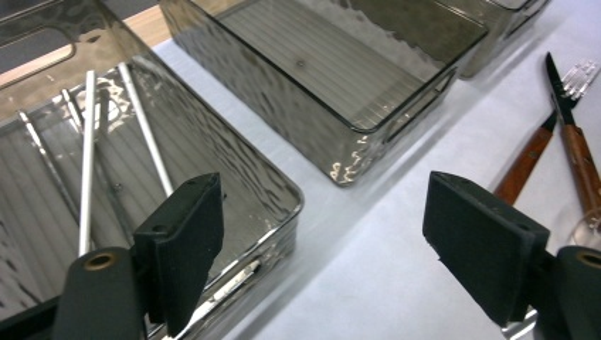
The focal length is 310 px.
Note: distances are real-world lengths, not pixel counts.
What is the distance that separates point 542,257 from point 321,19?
0.348 m

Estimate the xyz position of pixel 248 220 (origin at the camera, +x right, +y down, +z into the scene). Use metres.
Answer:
(-0.039, 0.037, 0.232)

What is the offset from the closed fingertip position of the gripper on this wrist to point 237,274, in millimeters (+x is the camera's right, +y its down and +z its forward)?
(-41, 44, 40)

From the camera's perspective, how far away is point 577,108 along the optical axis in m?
0.297

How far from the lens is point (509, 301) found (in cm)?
6.9

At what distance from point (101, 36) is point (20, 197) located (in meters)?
0.153

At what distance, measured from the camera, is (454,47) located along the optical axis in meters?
0.261

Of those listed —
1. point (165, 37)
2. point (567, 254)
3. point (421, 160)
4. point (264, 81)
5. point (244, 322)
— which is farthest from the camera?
point (165, 37)

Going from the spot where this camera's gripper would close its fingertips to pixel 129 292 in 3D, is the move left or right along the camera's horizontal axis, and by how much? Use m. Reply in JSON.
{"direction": "left", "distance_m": 0.040}

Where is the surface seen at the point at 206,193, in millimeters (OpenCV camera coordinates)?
(-26, 6, 86)

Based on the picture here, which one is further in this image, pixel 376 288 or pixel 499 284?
pixel 376 288

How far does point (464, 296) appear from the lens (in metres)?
0.209

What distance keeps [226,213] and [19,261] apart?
0.140 meters

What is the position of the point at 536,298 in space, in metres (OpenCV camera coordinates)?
(0.051, 0.027, 0.065)

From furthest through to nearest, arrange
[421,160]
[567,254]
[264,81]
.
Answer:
[421,160] > [264,81] > [567,254]

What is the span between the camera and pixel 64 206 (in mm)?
233

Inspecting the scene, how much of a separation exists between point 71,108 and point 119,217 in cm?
12.8

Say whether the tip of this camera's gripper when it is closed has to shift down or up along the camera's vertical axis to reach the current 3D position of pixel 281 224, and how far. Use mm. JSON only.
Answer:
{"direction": "down", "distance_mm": 19}

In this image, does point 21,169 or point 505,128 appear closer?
point 21,169

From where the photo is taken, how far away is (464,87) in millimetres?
308

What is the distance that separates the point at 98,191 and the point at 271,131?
146 mm

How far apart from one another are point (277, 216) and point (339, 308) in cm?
7.4

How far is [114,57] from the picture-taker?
298mm

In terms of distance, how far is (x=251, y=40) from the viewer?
1.094ft

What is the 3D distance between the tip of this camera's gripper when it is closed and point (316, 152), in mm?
126

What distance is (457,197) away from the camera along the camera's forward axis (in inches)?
3.34

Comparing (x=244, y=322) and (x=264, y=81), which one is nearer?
(x=244, y=322)
